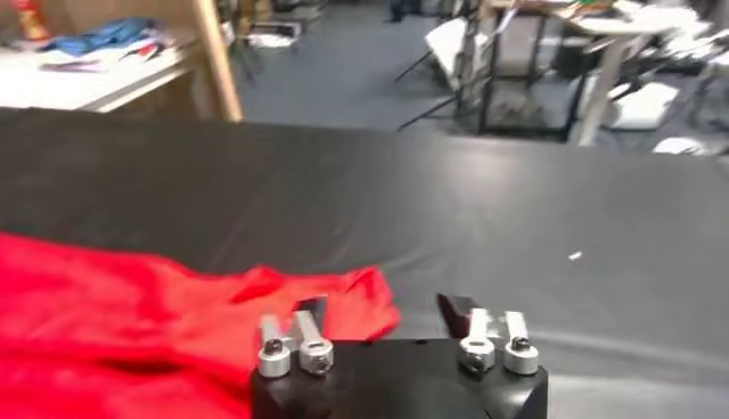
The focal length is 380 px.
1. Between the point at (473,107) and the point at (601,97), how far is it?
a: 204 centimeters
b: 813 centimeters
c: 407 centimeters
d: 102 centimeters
d
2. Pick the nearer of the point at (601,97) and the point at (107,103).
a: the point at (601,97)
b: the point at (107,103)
b
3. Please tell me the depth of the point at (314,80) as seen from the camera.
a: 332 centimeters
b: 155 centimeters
a
